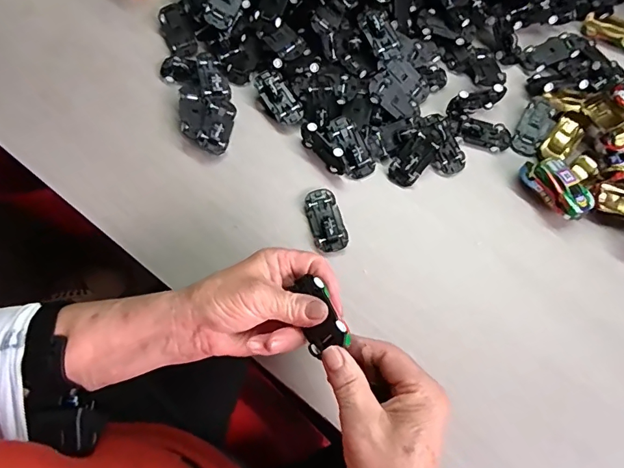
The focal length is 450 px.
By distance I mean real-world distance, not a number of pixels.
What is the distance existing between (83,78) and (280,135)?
22.8 centimetres

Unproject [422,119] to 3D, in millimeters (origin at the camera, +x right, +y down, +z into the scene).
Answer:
(114, -117, 459)

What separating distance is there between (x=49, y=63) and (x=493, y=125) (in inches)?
19.49

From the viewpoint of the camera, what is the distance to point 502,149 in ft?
1.522

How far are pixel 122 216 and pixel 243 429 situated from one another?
1.017ft

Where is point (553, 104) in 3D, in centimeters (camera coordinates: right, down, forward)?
(25.7, -13.7, 47.5)

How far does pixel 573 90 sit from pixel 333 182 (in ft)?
0.915

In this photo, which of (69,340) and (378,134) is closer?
(69,340)

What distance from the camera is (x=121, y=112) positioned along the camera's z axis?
47.2cm

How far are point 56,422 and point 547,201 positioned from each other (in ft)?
1.504

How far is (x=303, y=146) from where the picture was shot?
0.466 m

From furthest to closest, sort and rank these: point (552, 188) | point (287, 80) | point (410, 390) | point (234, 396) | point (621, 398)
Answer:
1. point (234, 396)
2. point (287, 80)
3. point (552, 188)
4. point (621, 398)
5. point (410, 390)

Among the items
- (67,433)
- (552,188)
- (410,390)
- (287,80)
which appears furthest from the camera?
(287,80)

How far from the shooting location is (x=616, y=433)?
1.206ft

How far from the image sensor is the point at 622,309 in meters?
0.407

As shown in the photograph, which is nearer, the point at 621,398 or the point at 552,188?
the point at 621,398

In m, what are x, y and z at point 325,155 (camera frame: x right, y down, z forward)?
(0.014, -0.081, 0.459)

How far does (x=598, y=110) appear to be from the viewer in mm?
467

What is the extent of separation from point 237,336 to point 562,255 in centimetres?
31.6

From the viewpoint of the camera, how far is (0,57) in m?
0.508

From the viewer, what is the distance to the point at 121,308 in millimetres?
333

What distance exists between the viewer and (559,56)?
1.617 ft

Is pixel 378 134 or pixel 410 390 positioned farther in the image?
pixel 378 134
